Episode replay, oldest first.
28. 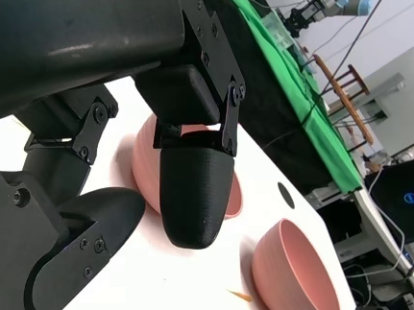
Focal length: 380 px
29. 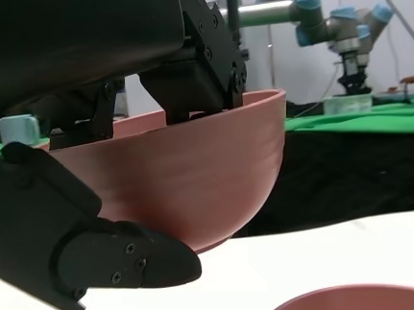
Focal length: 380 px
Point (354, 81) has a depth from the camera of 1.29 metres.
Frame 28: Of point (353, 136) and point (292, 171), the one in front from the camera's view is point (292, 171).
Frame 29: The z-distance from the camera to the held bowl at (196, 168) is 0.13 metres.
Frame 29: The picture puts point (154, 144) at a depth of 0.12 metres.
